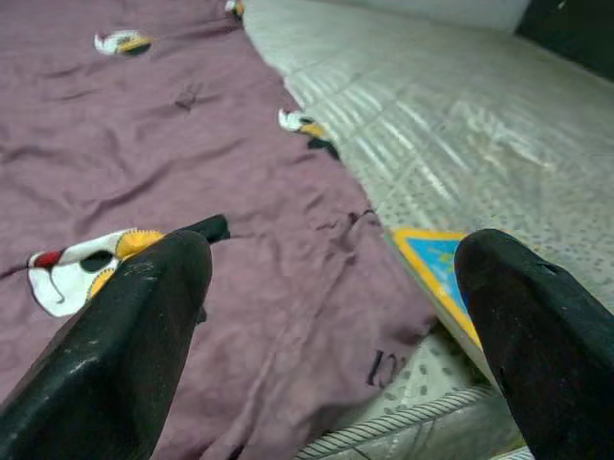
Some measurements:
When you look at this picture and think about how far things are from the camera, which would you say is nearer, the book at 437,267 or point 529,407?

point 529,407

Quick one: how much further out is point 601,216 than point 522,303?

around 18.5 in

depth from camera for point 268,378

around 8.5 in

Camera distance of point 178,120?

around 17.9 in

camera to point 268,38 distance pls

around 33.2 in

Between point 268,378 and the book at 437,267, what's the distance?

around 7.6 in

Distance of point 369,185 from the lens?

around 18.8 in

Roughly how far is point 601,216 from point 268,38 in the actual scene?

around 27.8 in

